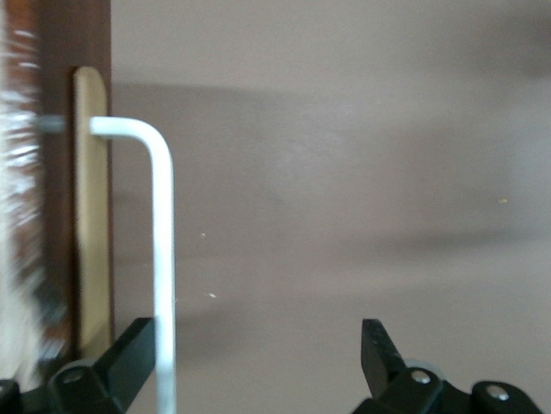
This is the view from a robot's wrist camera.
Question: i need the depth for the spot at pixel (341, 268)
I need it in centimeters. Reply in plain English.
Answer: The range from the camera to the spot at pixel (341, 268) is 33.6 cm.

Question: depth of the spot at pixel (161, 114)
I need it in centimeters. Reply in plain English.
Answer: Seen from the camera, the spot at pixel (161, 114) lies at a depth of 30.6 cm.

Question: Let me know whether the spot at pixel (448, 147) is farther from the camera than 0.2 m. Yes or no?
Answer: yes

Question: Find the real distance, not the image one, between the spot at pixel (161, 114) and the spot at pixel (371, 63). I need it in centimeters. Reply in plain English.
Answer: The distance separating the spot at pixel (161, 114) and the spot at pixel (371, 63) is roughly 20.7 cm.

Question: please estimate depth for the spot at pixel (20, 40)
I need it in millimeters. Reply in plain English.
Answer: The spot at pixel (20, 40) appears at a camera distance of 116 mm.

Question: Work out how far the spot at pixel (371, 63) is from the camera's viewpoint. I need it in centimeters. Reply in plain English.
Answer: From where the picture was taken, the spot at pixel (371, 63) is about 34.2 cm away.

